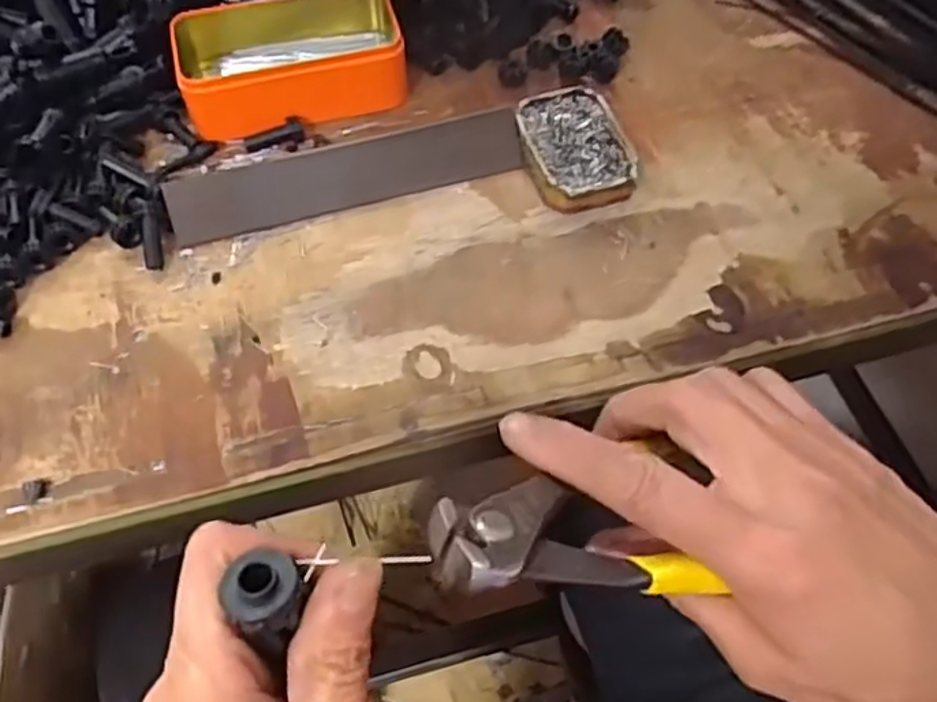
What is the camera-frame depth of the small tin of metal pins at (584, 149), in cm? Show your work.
Opposite edges: (559, 89), (595, 207)
True size across the view ≈ 7.9 cm
Size in the image = √((595 − 559)² + (207 − 89)²) = 123 px
Focal length ≈ 810 px
Depth = focal length × true size / size in the image = 810 × 7.9 / 123 = 52.0 cm
